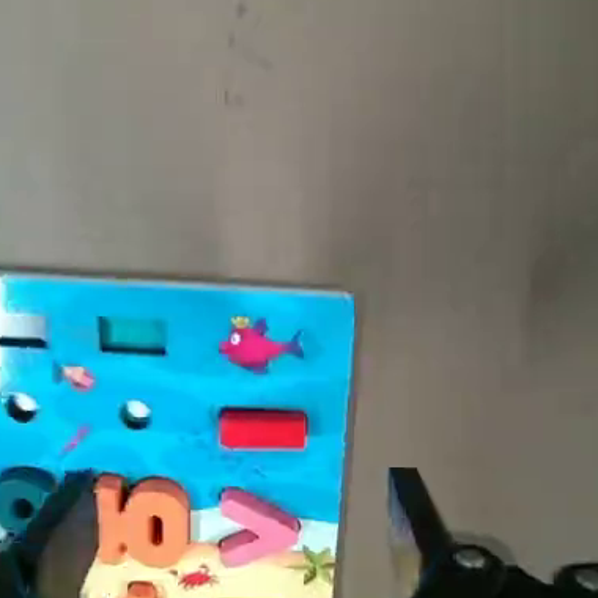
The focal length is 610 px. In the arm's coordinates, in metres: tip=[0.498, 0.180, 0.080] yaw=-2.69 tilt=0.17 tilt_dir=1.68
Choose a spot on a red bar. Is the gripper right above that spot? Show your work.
Red bar: at (265, 431)
Where the gripper would land: (268, 364)
Gap right in the image ≈ -0.002 m
Gap up in the image ≈ -0.025 m
Image right, in the arm's axes = (cos(yaw), sin(yaw)) = (cos(-2.69), sin(-2.69)) = (-0.900, -0.436)
Image up, in the arm's axes = (-sin(yaw), cos(yaw)) = (0.436, -0.900)
Move = gap right × image right + gap up × image up = -0.002 × (-0.900, -0.436) + (-0.025) × (0.436, -0.900) = (-0.009, 0.023) m
New position = tip + move = (0.498, 0.180) + (-0.009, 0.023) = (0.489, 0.203) m
Distance to move = √((-0.009)² + 0.023²) = 0.025 m
Lined up (within 0.02 m)? 0.025 ≥ 0.02, so no
